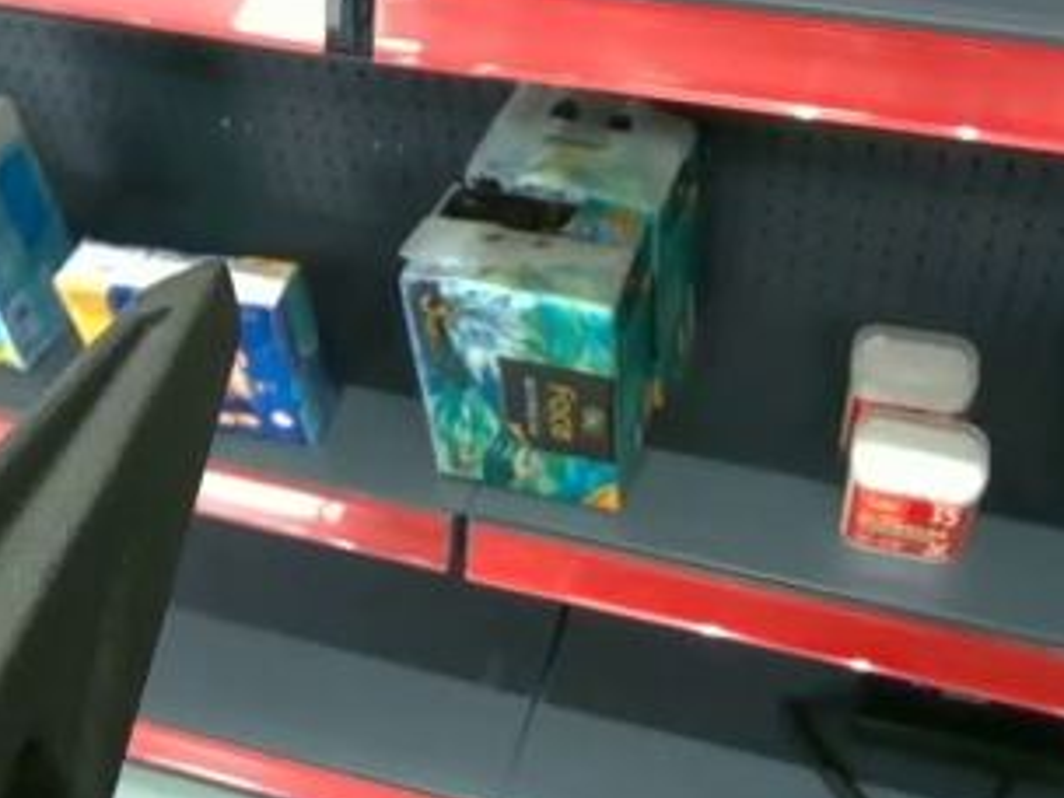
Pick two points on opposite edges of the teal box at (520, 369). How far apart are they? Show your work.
Actual span ≈ 19.2 cm
Edge pixels: (509, 486), (538, 200)
Span in the image = sqrt((538 - 509)^2 + (486 - 200)^2) = 287 px
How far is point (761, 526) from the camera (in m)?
0.75
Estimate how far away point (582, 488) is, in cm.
75.0
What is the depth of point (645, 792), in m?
0.96
